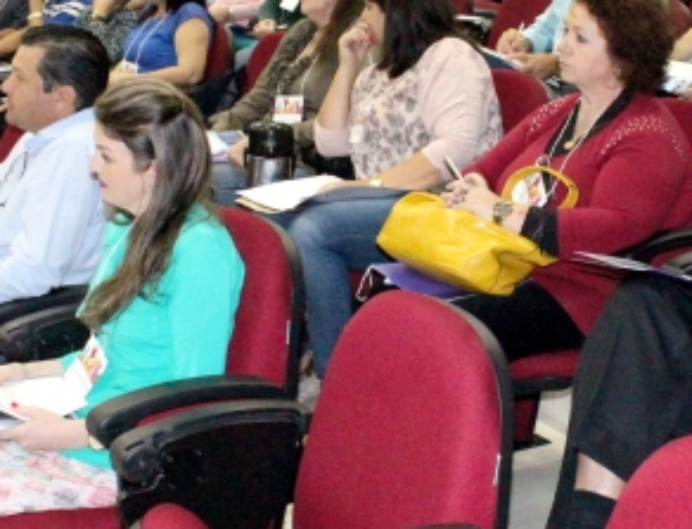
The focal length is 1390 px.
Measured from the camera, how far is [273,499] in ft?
6.83

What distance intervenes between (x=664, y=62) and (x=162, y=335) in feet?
4.07

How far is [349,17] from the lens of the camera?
4.12m

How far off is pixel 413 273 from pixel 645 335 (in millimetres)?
739

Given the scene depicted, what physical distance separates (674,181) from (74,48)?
51.0 inches

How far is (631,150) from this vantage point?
8.88 feet

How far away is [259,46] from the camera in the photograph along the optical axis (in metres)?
4.81

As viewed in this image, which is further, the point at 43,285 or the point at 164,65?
the point at 164,65

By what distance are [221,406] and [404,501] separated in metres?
0.38

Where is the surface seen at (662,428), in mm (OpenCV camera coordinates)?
(504, 260, 2218)

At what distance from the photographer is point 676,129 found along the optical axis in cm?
276

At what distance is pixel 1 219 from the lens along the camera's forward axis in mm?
2886

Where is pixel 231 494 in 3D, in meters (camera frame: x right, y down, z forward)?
(-0.17, 0.34, 2.04)

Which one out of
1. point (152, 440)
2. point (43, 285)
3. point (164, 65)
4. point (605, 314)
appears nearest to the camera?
point (152, 440)

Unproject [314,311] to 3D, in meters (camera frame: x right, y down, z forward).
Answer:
(-0.07, 0.11, 3.24)

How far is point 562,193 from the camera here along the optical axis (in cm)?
279

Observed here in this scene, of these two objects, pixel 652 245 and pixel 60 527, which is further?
pixel 652 245

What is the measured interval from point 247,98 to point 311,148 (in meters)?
0.59

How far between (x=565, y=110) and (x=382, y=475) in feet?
4.58

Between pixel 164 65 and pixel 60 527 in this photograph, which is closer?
pixel 60 527

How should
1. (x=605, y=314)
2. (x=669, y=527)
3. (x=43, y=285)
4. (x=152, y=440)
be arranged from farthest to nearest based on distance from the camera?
1. (x=43, y=285)
2. (x=605, y=314)
3. (x=152, y=440)
4. (x=669, y=527)

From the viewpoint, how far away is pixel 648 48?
2.79m

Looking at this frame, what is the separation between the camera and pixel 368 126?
363 centimetres
